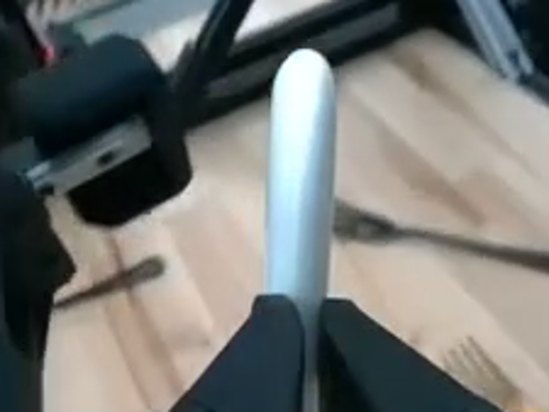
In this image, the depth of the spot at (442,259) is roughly 473 mm.
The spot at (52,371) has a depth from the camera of 468 mm.
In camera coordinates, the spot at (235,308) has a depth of 478 mm.
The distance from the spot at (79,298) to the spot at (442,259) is 231 mm.
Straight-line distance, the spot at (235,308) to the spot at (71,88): 288 mm.
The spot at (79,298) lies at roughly 510 mm from the camera.
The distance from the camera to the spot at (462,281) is 457 mm.
